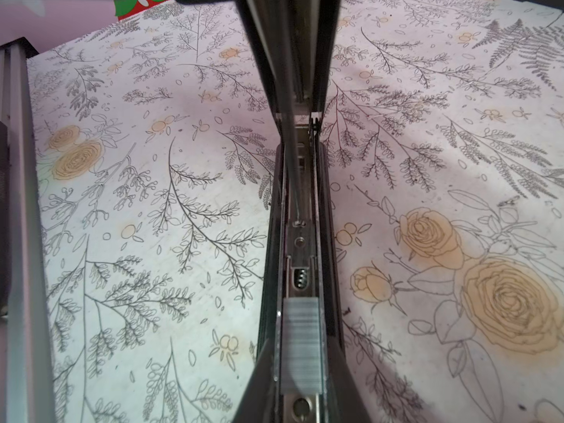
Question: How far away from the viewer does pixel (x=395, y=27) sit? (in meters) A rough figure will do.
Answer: About 0.24 meters.

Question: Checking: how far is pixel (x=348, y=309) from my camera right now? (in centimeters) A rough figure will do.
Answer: About 12 centimeters.

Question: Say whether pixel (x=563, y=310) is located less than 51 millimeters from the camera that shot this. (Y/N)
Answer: N.

